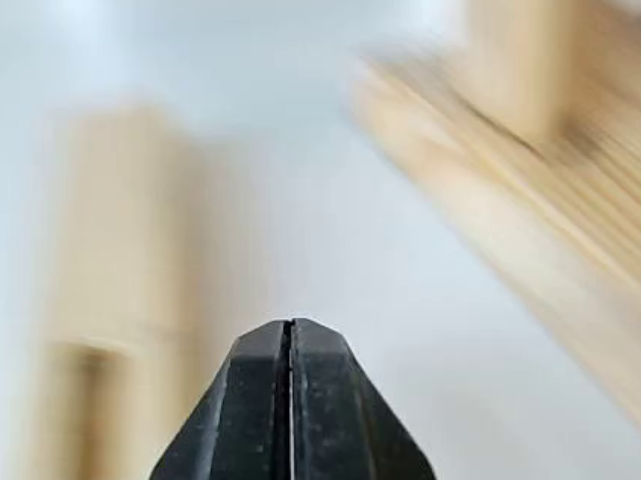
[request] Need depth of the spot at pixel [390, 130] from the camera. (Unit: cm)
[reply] 18 cm
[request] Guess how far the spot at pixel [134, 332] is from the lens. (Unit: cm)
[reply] 11 cm
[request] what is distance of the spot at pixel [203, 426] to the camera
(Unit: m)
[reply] 0.06 m
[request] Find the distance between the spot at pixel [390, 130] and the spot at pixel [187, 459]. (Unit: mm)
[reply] 150 mm
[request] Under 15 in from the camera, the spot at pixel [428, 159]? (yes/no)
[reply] yes
